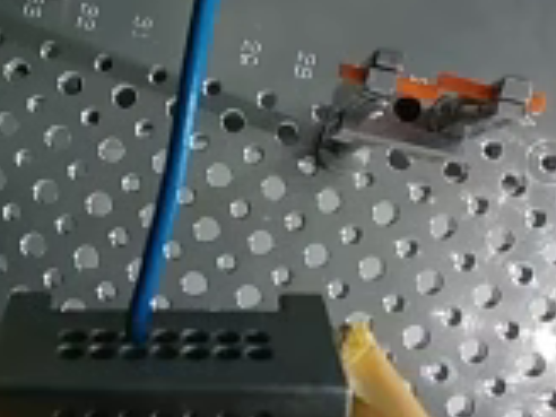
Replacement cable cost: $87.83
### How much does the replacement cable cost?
$87.83

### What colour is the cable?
Blue

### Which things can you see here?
Blue cable, black block with holes, perforated metal plate, clear and orange part, yellowish tip

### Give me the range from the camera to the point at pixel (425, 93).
20.8 centimetres.

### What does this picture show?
A blue cable runs into a black block with rows of holes, above a grey metal surface full of holes, with a clear and orange part fixed to it.

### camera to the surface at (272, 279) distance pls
36.6 centimetres.

